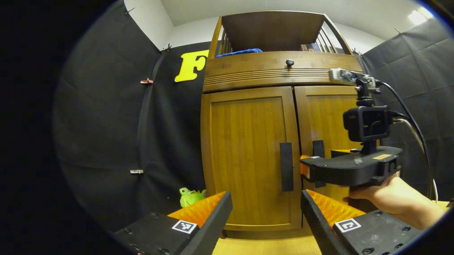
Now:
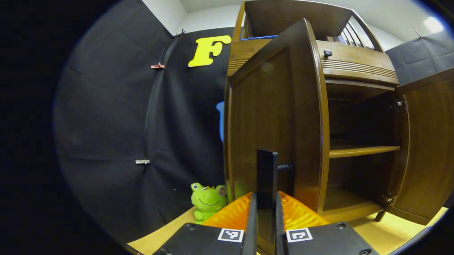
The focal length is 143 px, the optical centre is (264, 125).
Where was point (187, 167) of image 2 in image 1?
[178, 176]
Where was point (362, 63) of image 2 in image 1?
[326, 68]
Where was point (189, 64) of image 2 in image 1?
[175, 79]
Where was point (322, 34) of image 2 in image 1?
[297, 42]
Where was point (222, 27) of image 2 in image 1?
[205, 41]
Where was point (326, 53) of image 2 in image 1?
[288, 62]
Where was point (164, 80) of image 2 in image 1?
[153, 95]
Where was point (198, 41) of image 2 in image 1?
[183, 56]
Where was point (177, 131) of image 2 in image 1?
[166, 142]
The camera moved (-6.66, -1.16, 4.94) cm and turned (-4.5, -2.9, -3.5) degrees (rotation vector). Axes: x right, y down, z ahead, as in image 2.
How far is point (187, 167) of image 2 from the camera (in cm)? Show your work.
Match in image 1: (178, 176)
Lens distortion: too large to triangulate
Depth by eye ≈ 78.4 cm
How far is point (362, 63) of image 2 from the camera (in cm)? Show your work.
Match in image 1: (326, 68)
Lens distortion: too large to triangulate
Depth by eye ≈ 33.7 cm
